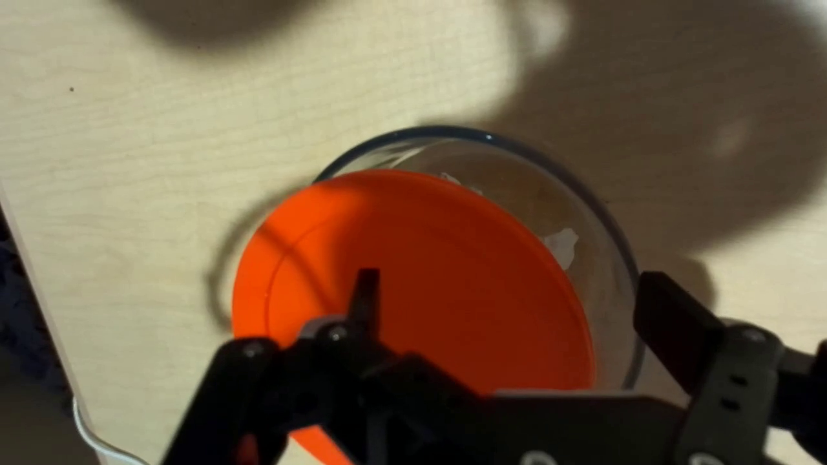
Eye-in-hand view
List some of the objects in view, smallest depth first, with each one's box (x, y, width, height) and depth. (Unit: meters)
1. orange plastic lid: [233, 170, 361, 295]; 0.169 m
2. clear glass bowl: [315, 126, 329, 263]; 0.235 m

